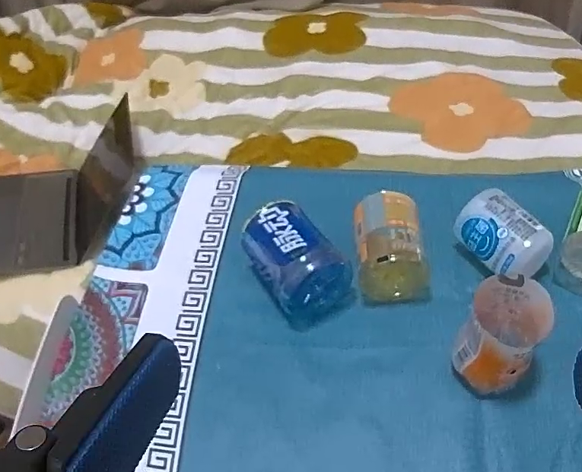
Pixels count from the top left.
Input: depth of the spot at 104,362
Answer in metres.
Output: roughly 0.385 m
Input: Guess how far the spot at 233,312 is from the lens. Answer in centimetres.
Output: roughly 41.0 cm
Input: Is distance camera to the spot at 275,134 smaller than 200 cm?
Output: yes
